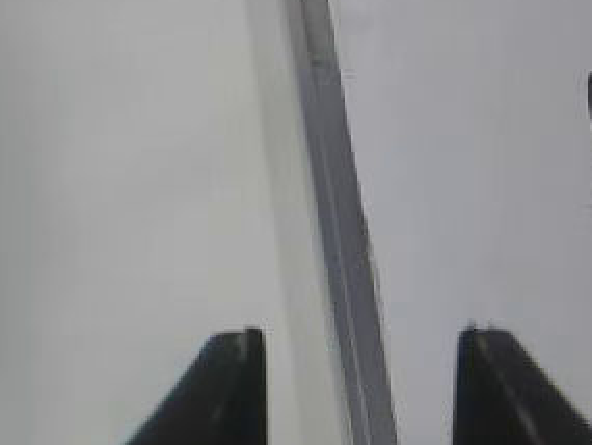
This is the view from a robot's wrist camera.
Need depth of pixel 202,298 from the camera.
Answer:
40.2 cm
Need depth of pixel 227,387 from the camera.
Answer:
10.2 cm
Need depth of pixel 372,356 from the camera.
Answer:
39.5 cm
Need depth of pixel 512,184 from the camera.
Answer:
40.7 cm
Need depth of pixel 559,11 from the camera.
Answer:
42.2 cm
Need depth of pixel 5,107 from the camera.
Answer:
41.9 cm
